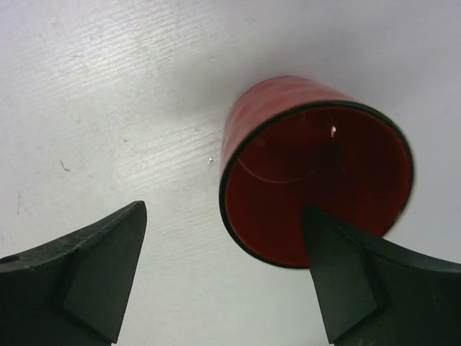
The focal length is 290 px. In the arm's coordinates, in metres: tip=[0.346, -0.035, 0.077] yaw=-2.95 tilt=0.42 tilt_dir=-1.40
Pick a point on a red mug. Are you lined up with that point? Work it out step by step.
Red mug: at (303, 144)
Spot straight below the gripper: (225, 209)
Gap right in the picture ≈ 0.055 m
Gap up in the picture ≈ 0.013 m
Picture right, in the arm's axes = (cos(yaw), sin(yaw)) = (cos(-2.95), sin(-2.95)) = (-0.982, -0.190)
Picture up, in the arm's axes = (-sin(yaw), cos(yaw)) = (0.190, -0.982)
Move = gap right × picture right + gap up × picture up = 0.055 × (-0.982, -0.190) + 0.013 × (0.190, -0.982) = (-0.052, -0.023) m
Goal = tip + move = (0.346, -0.035) + (-0.052, -0.023) = (0.294, -0.058) m
Distance to move = √((-0.052)² + (-0.023)²) = 0.057 m
Lined up (within 0.02 m)? 0.057 ≥ 0.02, so no
